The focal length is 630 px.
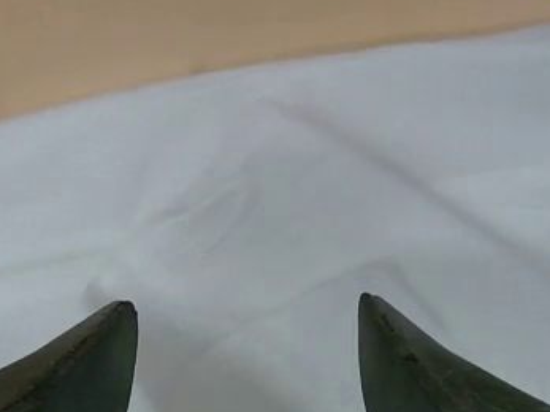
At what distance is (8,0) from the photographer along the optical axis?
1.067 ft

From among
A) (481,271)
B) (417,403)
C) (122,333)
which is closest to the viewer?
(417,403)

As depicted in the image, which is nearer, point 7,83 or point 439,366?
point 439,366

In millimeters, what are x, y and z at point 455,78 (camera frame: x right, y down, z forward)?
(76, -53, 265)

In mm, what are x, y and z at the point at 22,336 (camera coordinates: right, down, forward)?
(-141, 73, 344)

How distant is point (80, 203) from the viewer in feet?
1.062

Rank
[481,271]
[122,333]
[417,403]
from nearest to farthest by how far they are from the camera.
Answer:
[417,403] < [122,333] < [481,271]

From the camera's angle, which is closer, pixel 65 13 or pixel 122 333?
pixel 122 333

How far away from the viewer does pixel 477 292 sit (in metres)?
0.276

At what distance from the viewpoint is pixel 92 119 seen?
0.316 metres

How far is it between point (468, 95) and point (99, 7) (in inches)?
7.12

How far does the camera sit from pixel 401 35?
0.884 feet

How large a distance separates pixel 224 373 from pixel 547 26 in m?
0.215

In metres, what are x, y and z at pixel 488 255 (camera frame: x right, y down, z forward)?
(0.093, 0.022, 0.272)

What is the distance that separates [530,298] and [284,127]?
13.2 cm

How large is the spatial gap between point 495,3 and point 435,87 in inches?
1.59

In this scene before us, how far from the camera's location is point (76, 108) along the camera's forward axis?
31.8cm

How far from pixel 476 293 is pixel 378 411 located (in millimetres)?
168

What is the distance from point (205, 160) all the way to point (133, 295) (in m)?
0.081

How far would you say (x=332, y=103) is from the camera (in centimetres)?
28.0

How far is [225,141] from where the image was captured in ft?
0.971

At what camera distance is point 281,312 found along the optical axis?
11.82 inches
